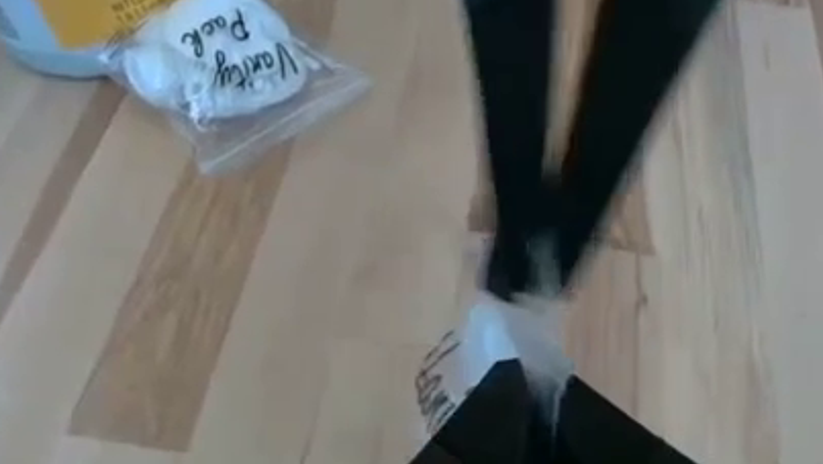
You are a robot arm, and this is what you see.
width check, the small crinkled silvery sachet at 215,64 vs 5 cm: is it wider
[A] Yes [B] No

[A] Yes

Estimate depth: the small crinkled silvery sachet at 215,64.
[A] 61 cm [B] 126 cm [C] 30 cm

[C] 30 cm

